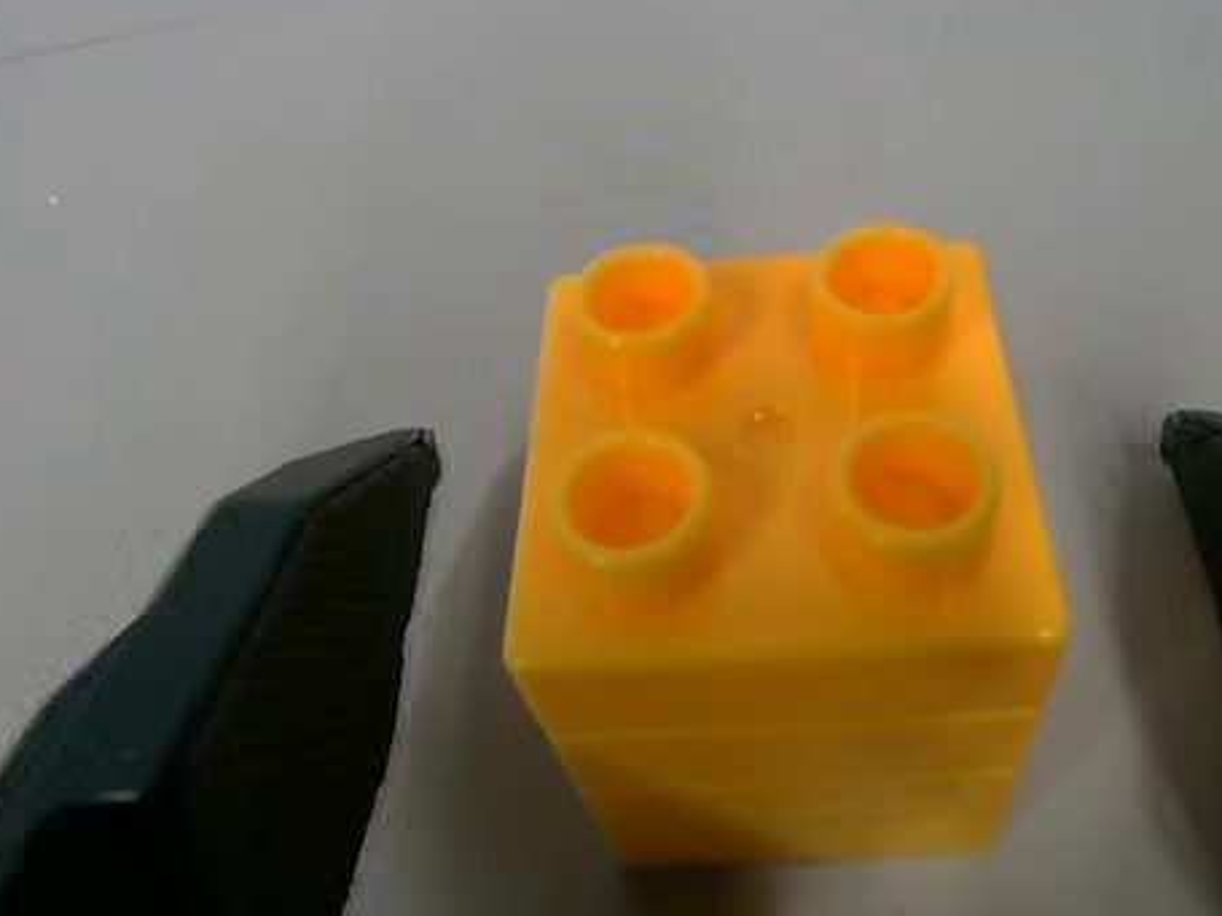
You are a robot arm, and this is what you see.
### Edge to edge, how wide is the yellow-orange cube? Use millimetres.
34

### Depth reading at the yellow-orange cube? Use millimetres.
64

